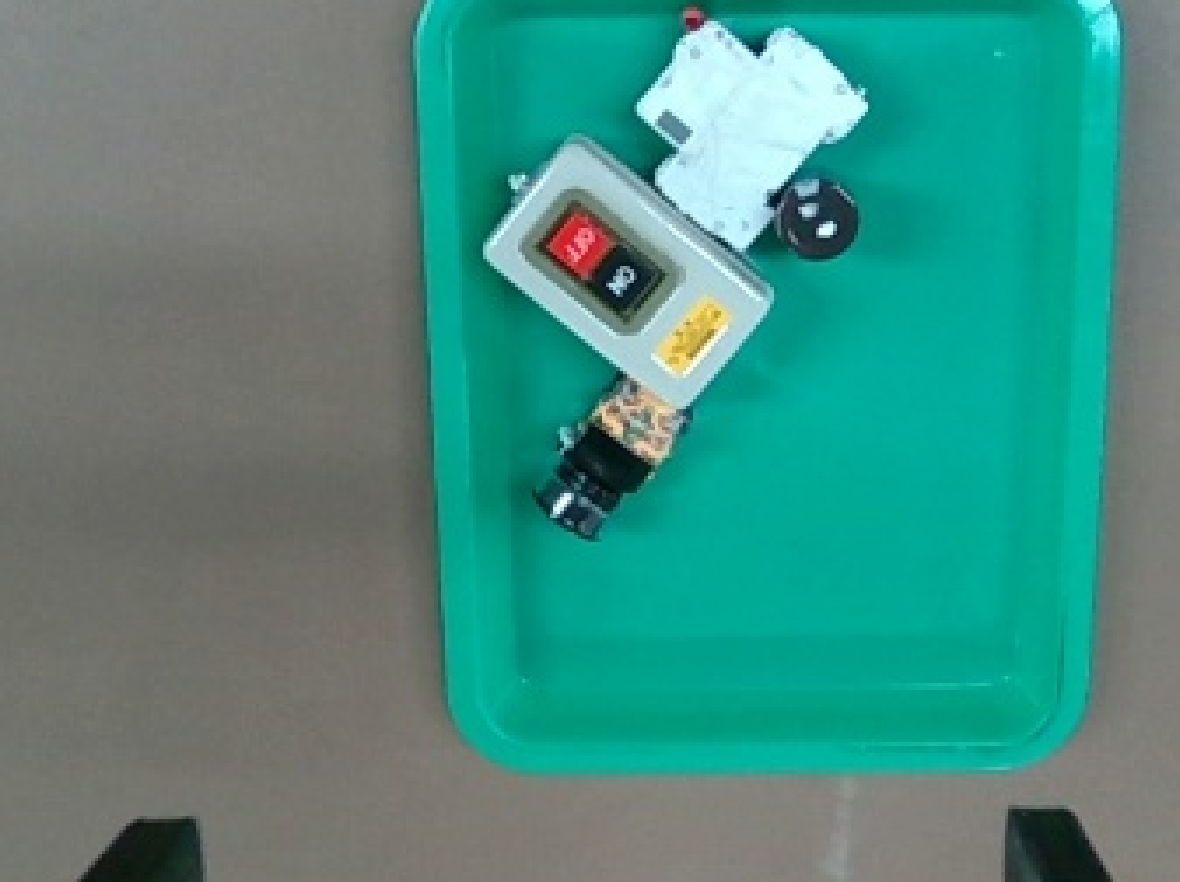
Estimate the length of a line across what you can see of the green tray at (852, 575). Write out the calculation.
Real size: about 26.2 cm
Opposite edges: (432, 360), (1104, 360)
Size in the image = 1104 - 432 = 672 px
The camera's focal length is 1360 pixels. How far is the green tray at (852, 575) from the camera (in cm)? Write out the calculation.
Distance = focal length * real size / size in the image = 1360 * 26.2 / 672 = 53.0 cm
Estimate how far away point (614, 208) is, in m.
0.494
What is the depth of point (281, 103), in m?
0.540
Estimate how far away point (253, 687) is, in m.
0.591
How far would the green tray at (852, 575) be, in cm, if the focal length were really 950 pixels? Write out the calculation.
Distance = focal length * real size / size in the image = 950 * 26.2 / 672 = 37.0 cm
